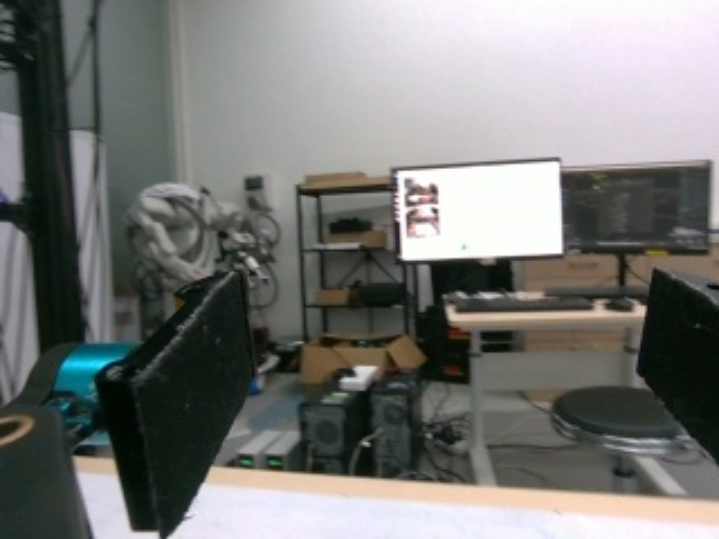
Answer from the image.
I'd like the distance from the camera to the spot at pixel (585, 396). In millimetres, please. 1149 millimetres, roughly.
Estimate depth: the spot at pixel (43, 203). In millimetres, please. Approximately 1277 millimetres.
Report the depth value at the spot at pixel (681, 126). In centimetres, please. That's 271.8 centimetres.
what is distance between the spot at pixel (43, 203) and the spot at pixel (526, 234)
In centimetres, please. 148.2 centimetres or so.
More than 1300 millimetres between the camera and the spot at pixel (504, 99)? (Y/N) Y
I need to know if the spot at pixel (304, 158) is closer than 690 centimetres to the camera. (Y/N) Y
